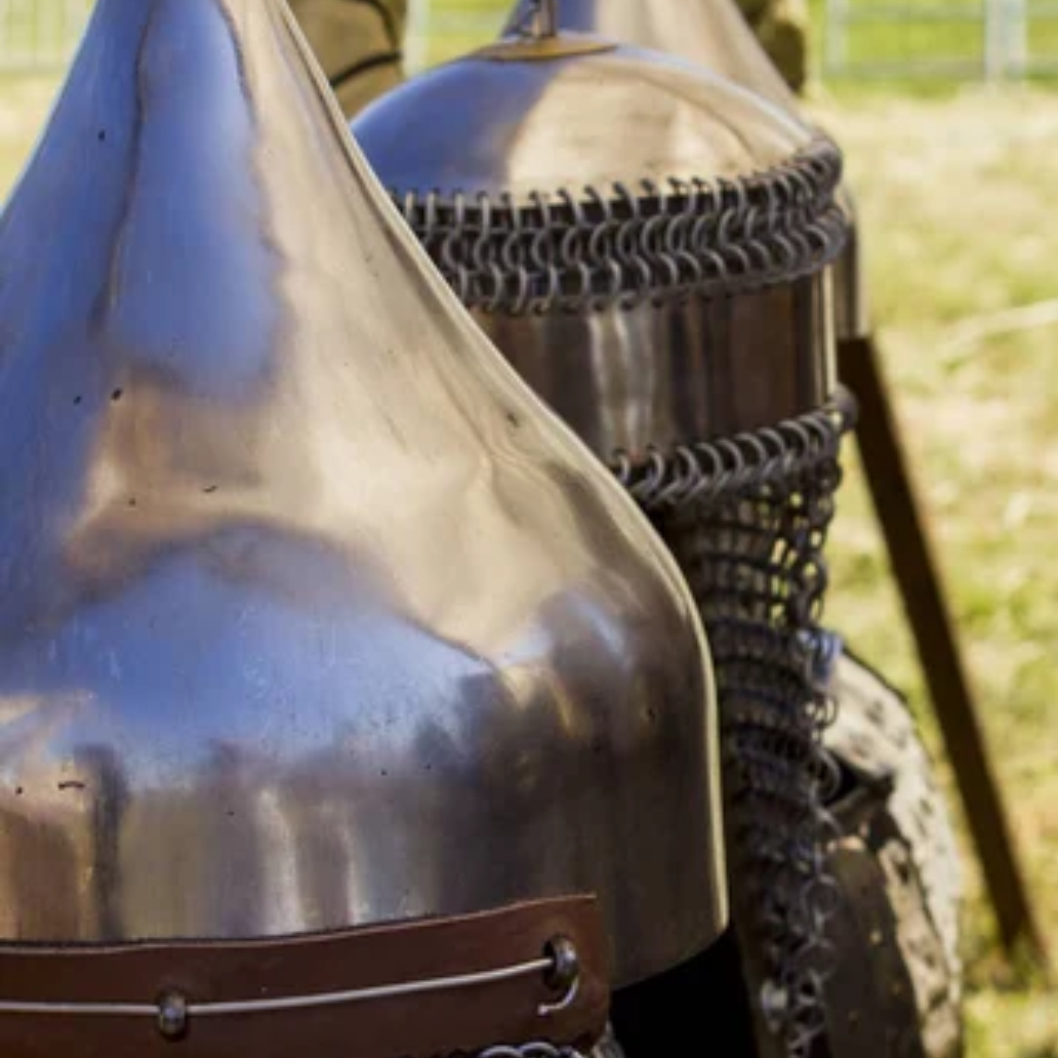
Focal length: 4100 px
[INFO] the polished steel helmet dome located at (622, 229) longest visible dimension: 0.20 m
[INFO] the polished steel helmet dome located at (622, 229) camera distance: 1.53 m
